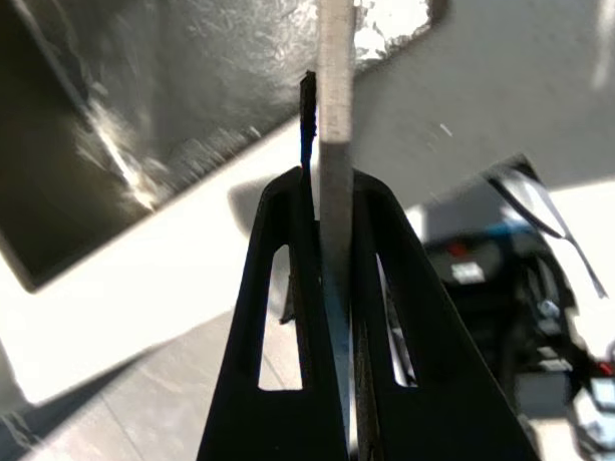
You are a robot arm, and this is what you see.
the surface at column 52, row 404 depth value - 73.1 cm
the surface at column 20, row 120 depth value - 77.7 cm
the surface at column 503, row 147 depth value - 42.2 cm
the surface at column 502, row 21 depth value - 39.8 cm
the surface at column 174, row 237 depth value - 55.4 cm
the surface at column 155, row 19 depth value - 75.2 cm
